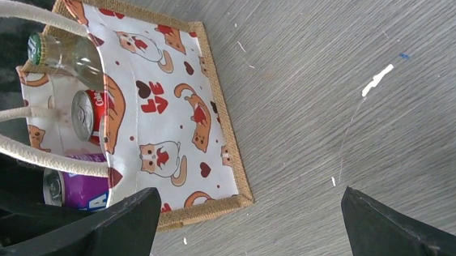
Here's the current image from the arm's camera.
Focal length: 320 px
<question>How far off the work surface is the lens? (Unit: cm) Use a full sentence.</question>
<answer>The camera is 25.9 centimetres above the work surface.</answer>
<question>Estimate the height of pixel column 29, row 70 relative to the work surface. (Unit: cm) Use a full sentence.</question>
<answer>Measured up from the work surface, pixel column 29, row 70 is at 14.5 centimetres.</answer>
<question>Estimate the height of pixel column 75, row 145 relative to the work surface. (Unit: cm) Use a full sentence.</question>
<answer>Pixel column 75, row 145 is 10.4 centimetres above the work surface.</answer>
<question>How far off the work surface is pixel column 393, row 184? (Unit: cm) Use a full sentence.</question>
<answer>Pixel column 393, row 184 is 0.0 centimetres above the work surface.</answer>
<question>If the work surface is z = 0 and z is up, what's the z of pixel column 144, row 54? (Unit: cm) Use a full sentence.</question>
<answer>Relative to the work surface, the height of pixel column 144, row 54 is 9.5 centimetres.</answer>
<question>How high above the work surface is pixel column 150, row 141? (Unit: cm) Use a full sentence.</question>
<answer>Measured up from the work surface, pixel column 150, row 141 is at 10.8 centimetres.</answer>
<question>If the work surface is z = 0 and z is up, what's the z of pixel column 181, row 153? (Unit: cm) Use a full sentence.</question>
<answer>Measured up from the work surface, pixel column 181, row 153 is at 7.5 centimetres.</answer>
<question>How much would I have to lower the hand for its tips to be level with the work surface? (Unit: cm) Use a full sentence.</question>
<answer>To bring its tips level with the work surface, the hand must descend 14.6 centimetres.</answer>
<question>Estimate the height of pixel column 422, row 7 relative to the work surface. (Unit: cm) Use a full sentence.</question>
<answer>Measured up from the work surface, pixel column 422, row 7 is at 0.0 centimetres.</answer>
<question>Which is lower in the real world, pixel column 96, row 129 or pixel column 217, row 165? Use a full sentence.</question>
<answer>Of pixel column 96, row 129 and pixel column 217, row 165, pixel column 217, row 165 is lower.</answer>
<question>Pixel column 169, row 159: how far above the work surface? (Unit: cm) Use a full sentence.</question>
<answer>Measured up from the work surface, pixel column 169, row 159 is at 9.1 centimetres.</answer>
